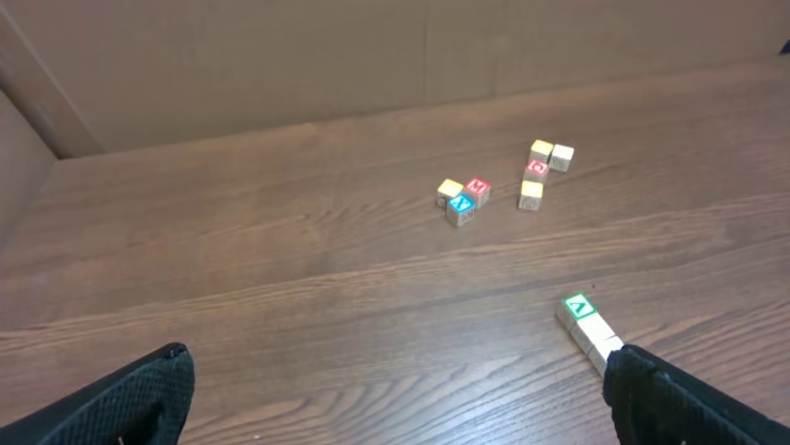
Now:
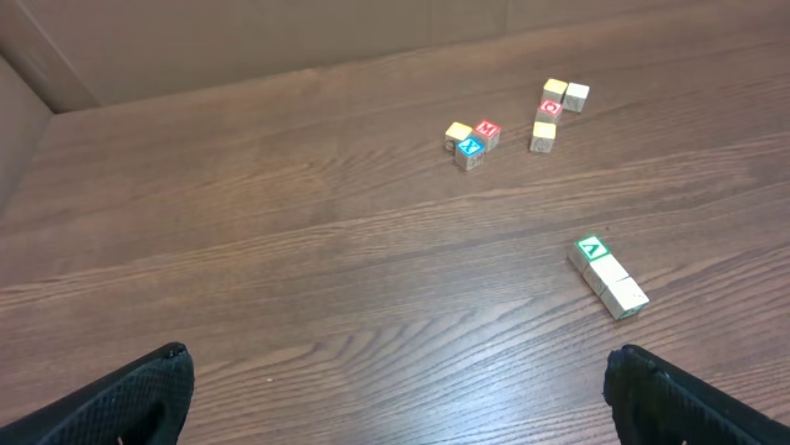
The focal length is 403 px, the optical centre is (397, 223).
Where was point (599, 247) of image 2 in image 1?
[585, 306]
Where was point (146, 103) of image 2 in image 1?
[149, 151]
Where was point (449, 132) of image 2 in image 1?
[441, 189]
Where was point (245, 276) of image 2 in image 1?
[237, 327]
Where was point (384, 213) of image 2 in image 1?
[377, 266]
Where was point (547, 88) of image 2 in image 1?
[534, 149]
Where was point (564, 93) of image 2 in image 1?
[550, 154]
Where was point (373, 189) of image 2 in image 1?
[367, 242]
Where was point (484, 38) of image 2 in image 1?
[475, 100]
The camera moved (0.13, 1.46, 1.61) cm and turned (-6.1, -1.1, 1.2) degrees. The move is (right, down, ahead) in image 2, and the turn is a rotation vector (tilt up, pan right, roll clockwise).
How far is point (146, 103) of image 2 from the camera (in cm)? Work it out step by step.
Match in image 1: (149, 151)
Lens distortion: small
Corrected for the turn = (149, 151) rotated by (6.1, 1.1, -1.2) degrees = (152, 112)
Shift in y = 112 - 103 = 9 px, too small to triangulate
Estimated depth: about 72.4 cm
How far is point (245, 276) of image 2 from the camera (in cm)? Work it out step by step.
Match in image 1: (237, 327)
Lens distortion: small
Corrected for the turn = (237, 327) rotated by (6.1, 1.1, -1.2) degrees = (251, 285)
Shift in y = 285 - 276 = 9 px, too small to triangulate
Estimated depth: about 50.0 cm
